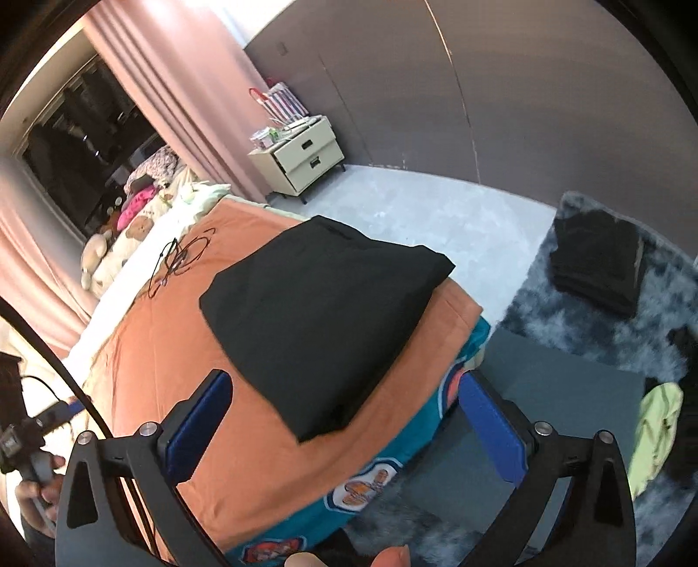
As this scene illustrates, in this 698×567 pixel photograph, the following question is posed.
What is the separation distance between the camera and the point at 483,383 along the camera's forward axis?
9.6cm

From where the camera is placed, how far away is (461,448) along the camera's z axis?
445 millimetres

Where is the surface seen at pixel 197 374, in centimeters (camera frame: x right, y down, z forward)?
(-29.5, 15.8, 46.4)

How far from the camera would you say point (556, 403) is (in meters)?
0.397

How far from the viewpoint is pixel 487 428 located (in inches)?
3.28

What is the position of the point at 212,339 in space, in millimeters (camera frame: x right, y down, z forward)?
(-273, 90, 502)

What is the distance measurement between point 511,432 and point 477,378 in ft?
0.112

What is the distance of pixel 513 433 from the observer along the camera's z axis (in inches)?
2.60

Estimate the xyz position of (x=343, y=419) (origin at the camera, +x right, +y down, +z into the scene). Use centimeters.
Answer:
(-0.5, 14.6, 29.7)

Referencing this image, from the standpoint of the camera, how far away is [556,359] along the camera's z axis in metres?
0.453

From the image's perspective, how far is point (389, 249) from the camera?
0.397 m

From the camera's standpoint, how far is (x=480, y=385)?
0.313 ft

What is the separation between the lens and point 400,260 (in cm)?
36.8
